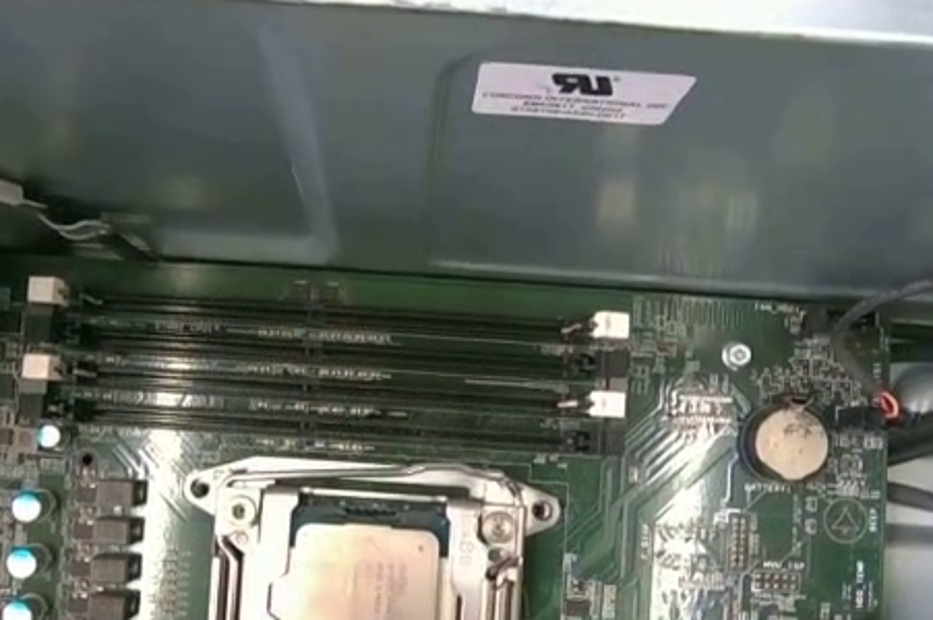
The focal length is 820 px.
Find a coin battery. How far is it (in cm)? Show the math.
Location: (787, 441)
Opposite edges: (741, 443), (830, 443)
Size in the image = 830 - 741 = 89 px
True size ≈ 2.3 cm
Depth = focal length × true size / size in the image = 820 × 2.3 / 89 = 21.2 cm
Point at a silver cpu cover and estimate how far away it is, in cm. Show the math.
Location: (499, 594)
Opposite edges: (209, 593), (520, 612)
Size in the image = √((520 - 209)² + (612 - 593)²) = 312 px
True size ≈ 8.3 cm
Depth = focal length × true size / size in the image = 820 × 8.3 / 312 = 21.8 cm
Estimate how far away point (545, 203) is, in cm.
17.0
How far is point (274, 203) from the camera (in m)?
0.18
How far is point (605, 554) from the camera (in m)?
0.23
